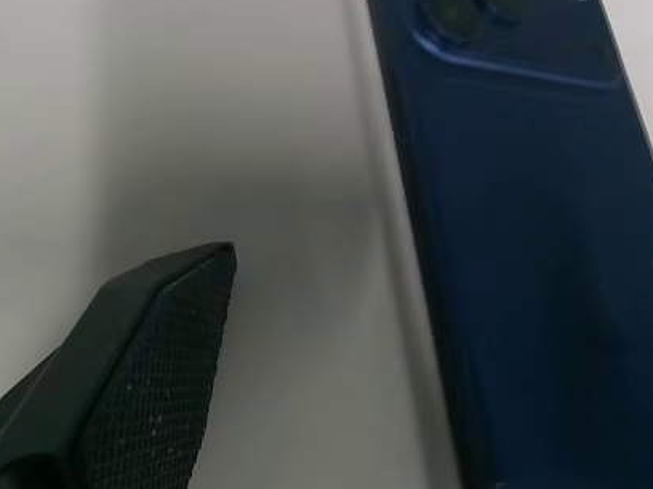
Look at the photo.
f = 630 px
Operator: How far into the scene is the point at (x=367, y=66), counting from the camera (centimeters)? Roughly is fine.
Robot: 14 cm
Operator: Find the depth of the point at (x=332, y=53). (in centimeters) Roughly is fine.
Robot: 13 cm
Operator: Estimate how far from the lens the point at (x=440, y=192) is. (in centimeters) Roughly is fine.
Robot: 12 cm
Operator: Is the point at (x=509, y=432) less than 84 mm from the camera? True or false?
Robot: false
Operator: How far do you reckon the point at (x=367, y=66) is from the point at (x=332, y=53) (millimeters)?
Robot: 9 mm
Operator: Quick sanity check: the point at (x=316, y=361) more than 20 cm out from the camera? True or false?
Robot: false
